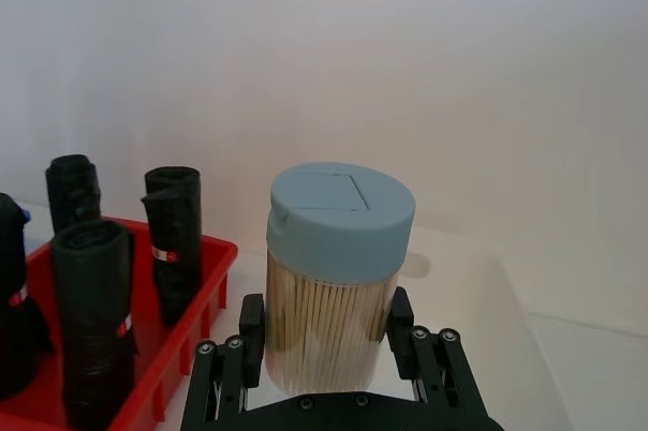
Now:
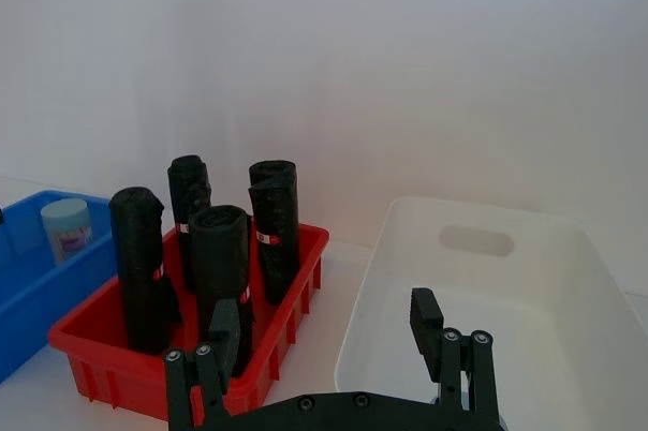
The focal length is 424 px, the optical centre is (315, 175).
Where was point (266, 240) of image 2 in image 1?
[162, 257]
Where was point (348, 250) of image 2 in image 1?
[261, 264]
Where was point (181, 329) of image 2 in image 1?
[52, 360]
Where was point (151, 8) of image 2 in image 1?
out of view
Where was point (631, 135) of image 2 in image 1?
[545, 160]
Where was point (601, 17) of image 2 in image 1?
[524, 40]
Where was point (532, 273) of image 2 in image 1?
[446, 296]
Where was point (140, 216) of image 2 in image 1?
out of view
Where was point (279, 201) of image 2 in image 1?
[178, 213]
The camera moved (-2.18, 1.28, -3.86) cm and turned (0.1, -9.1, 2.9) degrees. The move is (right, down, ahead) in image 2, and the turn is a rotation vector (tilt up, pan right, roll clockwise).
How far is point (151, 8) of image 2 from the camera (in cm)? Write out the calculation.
Match in image 1: out of view, so can't triangulate
Depth: about 55.9 cm
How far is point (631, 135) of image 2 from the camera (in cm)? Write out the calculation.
Match in image 1: (545, 160)
Lens distortion: small
Corrected for the turn = (545, 160) rotated by (-0.1, 9.1, -2.9) degrees = (640, 144)
Shift in x = 640 - 631 = 9 px, too small to triangulate
Depth: about 44.0 cm
